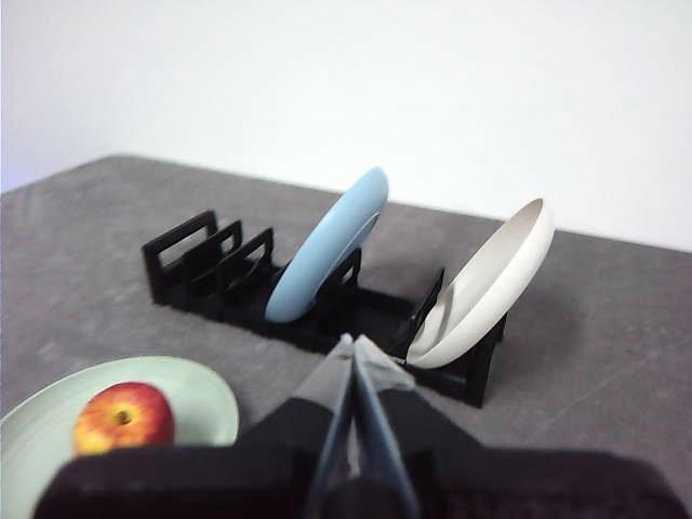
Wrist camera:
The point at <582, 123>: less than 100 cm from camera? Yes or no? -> yes
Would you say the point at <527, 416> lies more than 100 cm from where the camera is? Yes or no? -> no
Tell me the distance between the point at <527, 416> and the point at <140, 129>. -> 94.3 cm
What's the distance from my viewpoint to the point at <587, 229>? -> 76.7 cm
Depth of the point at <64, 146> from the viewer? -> 113.5 cm
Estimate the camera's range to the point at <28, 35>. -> 102.2 cm
